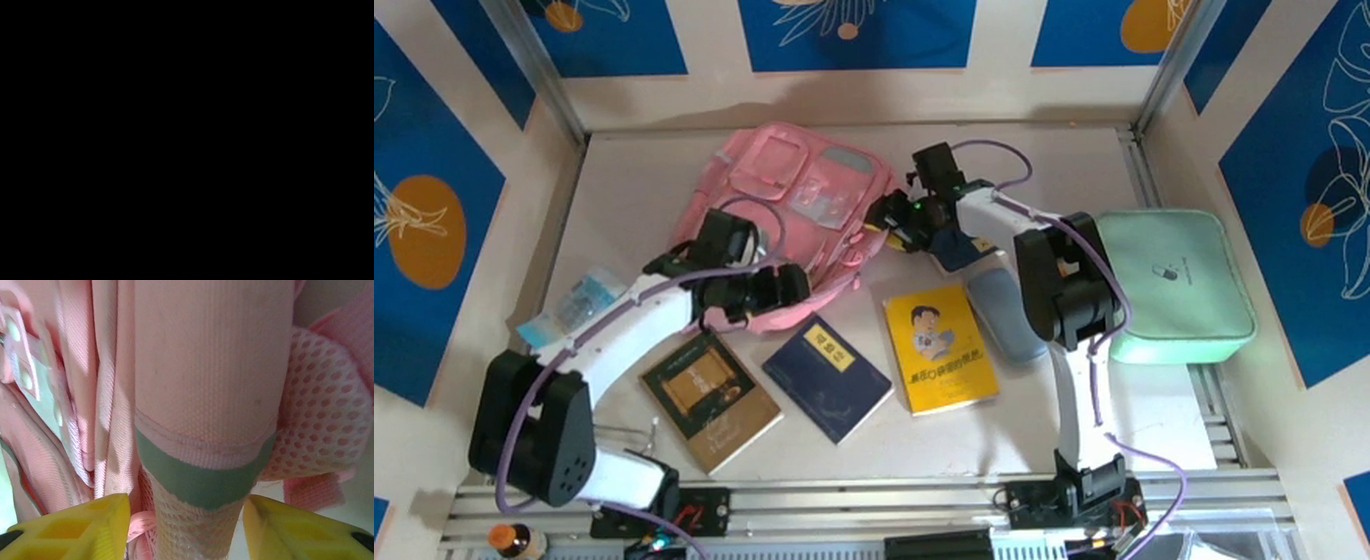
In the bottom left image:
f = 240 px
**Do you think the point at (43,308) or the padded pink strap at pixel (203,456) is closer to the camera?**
padded pink strap at pixel (203,456)

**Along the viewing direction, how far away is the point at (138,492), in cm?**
11.8

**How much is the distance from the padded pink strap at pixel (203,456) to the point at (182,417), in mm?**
12

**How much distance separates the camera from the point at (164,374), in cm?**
6.5

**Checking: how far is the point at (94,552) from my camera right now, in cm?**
6.1

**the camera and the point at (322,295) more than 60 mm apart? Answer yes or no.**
Yes

